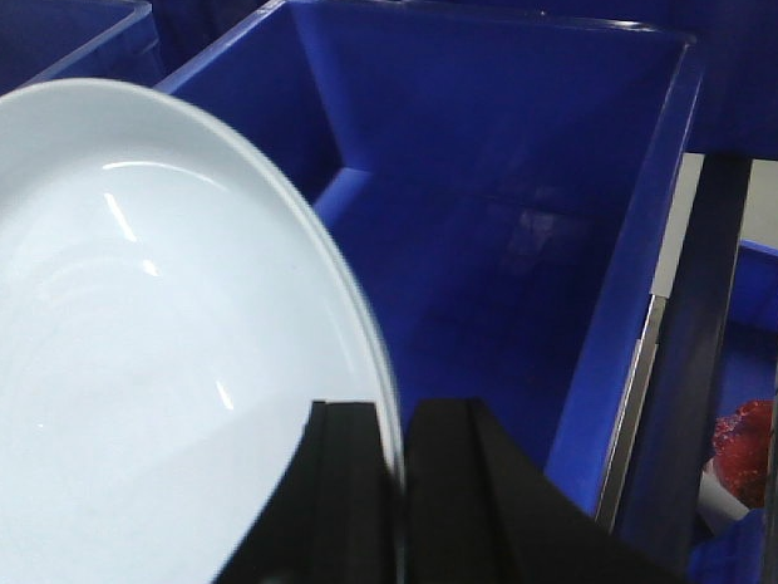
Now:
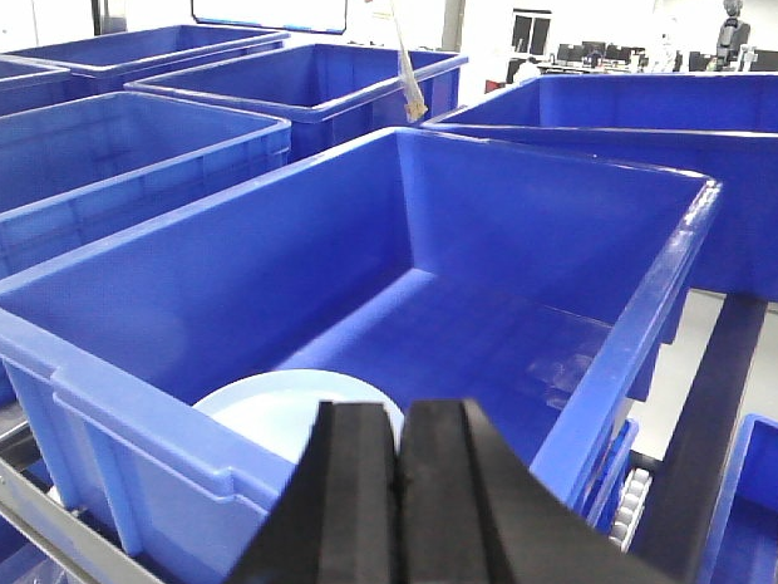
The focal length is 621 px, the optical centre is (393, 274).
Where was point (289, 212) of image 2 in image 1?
hidden
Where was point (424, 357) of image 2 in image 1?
[369, 294]
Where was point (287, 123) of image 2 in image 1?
[147, 8]
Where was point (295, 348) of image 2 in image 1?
hidden
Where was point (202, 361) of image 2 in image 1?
hidden
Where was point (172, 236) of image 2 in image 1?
hidden
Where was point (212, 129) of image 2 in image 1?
[57, 22]
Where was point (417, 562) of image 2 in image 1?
on the gripper
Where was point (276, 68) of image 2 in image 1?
out of view
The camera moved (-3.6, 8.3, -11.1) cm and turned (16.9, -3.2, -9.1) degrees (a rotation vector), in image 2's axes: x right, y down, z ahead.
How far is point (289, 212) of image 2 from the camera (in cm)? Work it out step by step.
Match in image 1: hidden, so can't triangulate
Depth ≈ 58.1 cm
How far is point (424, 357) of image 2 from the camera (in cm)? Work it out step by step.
Match in image 1: (369, 294)
Lens distortion: small
Without the rotation = (369, 294) rotated by (-16.9, 3.2, 9.1) degrees = (385, 482)
Disparity in y = 482 − 357 = 125 px
Pixels from centre = 482 − 274 = 208 px
Depth = (focal length × move down − pixels from centre × move ahead) / disparity = (621 × 8.3 − 208 × (-11.1)) / 125 = (5154.3 − (-2308.8)) / 125 = 7463.1 / 125 = 59.7 cm
